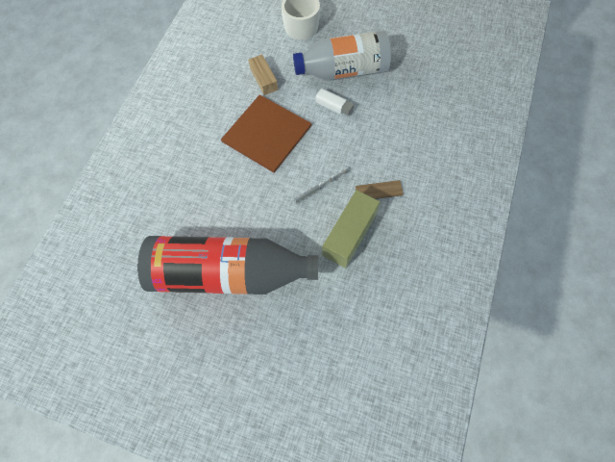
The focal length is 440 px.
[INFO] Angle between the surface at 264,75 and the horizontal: 1°
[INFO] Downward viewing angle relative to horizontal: 68°
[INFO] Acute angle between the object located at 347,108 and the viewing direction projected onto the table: 55°
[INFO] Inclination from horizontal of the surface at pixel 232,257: 1°
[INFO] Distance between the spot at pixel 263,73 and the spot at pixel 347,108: 14 cm
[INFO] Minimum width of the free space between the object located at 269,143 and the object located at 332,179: 5 cm
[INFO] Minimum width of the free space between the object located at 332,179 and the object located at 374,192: 2 cm
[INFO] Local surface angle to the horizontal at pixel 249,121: 0°
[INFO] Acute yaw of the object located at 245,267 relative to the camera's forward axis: 85°
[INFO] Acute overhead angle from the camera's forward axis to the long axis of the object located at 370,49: 84°
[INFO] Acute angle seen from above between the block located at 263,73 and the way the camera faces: 21°
